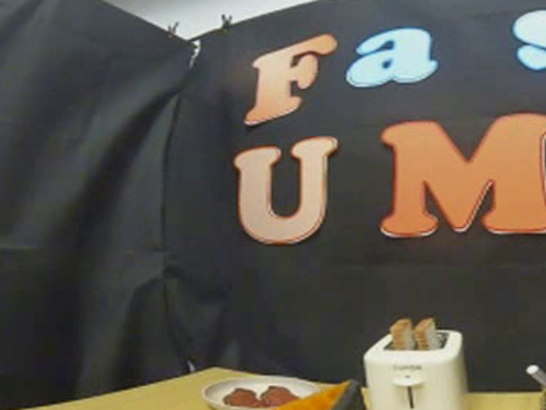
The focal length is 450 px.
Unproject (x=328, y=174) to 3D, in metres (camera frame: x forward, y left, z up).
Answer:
(1.146, -0.138, 0.090)

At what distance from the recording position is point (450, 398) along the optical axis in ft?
1.783

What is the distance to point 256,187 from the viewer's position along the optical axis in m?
1.284

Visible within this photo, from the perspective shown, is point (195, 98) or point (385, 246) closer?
point (385, 246)

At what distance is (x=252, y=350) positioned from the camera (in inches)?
48.23

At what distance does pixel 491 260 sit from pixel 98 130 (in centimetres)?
108.7

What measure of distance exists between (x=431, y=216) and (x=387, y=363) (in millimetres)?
497

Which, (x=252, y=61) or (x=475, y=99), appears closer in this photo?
(x=475, y=99)

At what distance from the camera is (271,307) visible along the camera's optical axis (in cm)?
120.2

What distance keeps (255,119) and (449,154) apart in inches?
23.87

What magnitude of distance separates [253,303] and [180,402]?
45.5 centimetres

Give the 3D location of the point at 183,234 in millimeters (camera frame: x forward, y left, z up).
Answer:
(1306, 268, -91)

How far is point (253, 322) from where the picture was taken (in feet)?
4.046

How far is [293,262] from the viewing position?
117.6 cm

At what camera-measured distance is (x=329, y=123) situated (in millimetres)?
1172

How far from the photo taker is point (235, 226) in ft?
4.316
